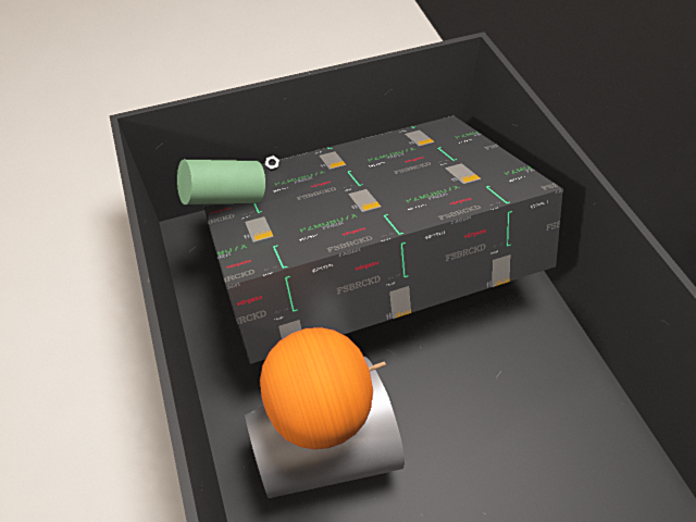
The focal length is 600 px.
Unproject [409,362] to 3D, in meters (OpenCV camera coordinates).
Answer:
(0.046, 0.076, 0.443)

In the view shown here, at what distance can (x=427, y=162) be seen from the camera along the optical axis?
1.463ft

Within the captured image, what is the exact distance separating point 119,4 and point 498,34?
4.214 feet

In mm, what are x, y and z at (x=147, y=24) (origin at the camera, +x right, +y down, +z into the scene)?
(-234, -276, 695)

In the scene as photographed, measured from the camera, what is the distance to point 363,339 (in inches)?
17.88

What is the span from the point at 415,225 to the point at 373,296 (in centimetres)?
5.3

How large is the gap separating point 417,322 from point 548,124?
0.175 meters

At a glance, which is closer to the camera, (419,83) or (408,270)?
(408,270)

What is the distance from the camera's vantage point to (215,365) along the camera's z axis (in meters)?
0.441

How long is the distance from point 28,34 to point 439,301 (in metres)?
0.586

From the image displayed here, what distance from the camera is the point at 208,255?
500mm

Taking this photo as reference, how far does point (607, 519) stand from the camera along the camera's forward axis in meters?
0.380

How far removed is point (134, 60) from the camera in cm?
65.6

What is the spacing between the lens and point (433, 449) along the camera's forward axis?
40.6cm

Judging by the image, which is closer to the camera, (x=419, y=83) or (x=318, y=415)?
(x=318, y=415)

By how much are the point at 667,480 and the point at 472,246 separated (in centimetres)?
20.2

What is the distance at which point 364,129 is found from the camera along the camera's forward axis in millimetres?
519

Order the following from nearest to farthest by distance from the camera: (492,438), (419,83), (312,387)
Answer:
(312,387), (492,438), (419,83)

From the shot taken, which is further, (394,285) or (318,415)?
(394,285)

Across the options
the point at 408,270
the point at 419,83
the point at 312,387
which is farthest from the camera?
the point at 419,83

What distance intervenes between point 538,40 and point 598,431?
5.067 feet

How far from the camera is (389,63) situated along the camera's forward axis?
47.1cm

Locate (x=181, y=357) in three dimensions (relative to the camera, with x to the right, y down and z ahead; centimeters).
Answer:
(-10.9, 6.3, 38.8)
